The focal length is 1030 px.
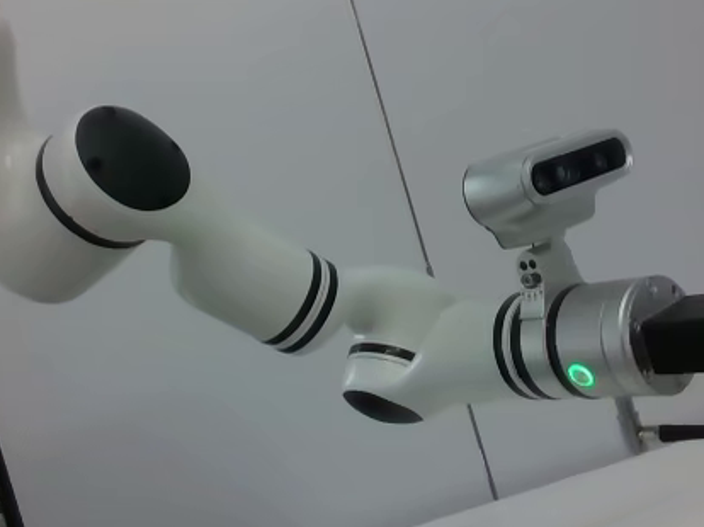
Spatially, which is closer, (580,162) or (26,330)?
(580,162)

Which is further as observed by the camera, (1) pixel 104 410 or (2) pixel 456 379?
(1) pixel 104 410

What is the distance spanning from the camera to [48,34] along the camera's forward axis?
869 mm

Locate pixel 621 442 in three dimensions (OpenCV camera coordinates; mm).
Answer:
(239, 159, 918)

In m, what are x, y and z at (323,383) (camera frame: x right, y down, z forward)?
(-0.025, 0.106, 0.908)

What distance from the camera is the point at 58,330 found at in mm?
893

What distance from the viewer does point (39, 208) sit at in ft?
1.675

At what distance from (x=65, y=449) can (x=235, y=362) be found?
0.162 m

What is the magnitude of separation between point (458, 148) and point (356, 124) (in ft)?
0.300

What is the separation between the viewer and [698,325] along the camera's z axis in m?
0.488

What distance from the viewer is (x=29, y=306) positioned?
892 mm

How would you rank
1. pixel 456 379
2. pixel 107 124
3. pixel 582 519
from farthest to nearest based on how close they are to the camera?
pixel 582 519, pixel 456 379, pixel 107 124

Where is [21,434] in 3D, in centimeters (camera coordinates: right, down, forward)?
(-28.3, 14.6, 89.6)

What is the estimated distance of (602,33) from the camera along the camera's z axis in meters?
0.897

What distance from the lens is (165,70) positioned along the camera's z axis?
0.876 meters

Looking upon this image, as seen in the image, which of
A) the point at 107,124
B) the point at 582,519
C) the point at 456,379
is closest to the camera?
the point at 107,124

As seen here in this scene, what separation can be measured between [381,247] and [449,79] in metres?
0.158

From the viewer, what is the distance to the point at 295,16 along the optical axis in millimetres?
880

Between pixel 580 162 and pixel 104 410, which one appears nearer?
pixel 580 162

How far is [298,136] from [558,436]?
1.147 ft

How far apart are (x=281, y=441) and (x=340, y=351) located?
0.309 feet

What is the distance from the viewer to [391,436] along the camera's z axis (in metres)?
0.913

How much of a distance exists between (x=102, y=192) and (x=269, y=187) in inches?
15.41
